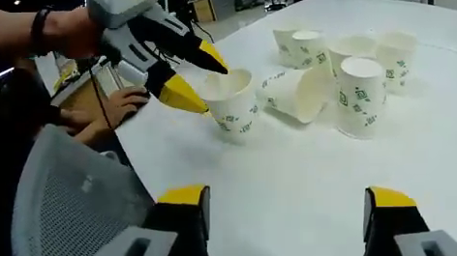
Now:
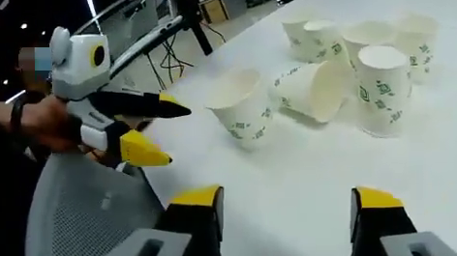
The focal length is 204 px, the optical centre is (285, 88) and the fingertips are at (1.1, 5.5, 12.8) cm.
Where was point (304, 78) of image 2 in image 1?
[290, 82]
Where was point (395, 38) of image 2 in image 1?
[375, 52]
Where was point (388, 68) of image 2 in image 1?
[366, 77]
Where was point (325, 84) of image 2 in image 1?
[309, 89]
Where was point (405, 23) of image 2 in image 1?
[388, 39]
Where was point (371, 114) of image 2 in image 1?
[348, 117]
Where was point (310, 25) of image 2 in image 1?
[299, 34]
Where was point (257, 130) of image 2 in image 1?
[244, 124]
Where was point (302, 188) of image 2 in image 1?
[284, 181]
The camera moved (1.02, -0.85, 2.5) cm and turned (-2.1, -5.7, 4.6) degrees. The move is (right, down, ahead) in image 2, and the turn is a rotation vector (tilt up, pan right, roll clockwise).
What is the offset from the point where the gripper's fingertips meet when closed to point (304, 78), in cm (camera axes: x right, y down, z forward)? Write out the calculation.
Match in image 1: (290, 82)
Lens distortion: small
Without the rotation = (290, 82) rotated by (2.1, 5.7, -4.6) degrees = (310, 73)
Parallax in x = 310 − 304 = 6 px, too small to triangulate
Depth by eye ≈ 23.4 cm
Right of the camera ≈ 2.2 cm
Down from the camera ≈ -1.3 cm
From the fingertips = (right, down, depth) − fingertips = (2.2, -1.3, 23.4) − (1.1, 5.5, 12.8) = (1.1, -6.8, 10.6) cm
Is that point where the fingertips would close? no
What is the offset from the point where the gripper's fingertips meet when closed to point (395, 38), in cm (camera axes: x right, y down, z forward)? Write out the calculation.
Match in image 1: (375, 52)
Lens distortion: too large to triangulate
Depth by eye ≈ 22.1 cm
Right of the camera ≈ 13.6 cm
Down from the camera ≈ -6.3 cm
From the fingertips = (right, down, depth) − fingertips = (13.6, -6.3, 22.1) − (1.1, 5.5, 12.8) = (12.5, -11.8, 9.3) cm
Is that point where the fingertips would close? no
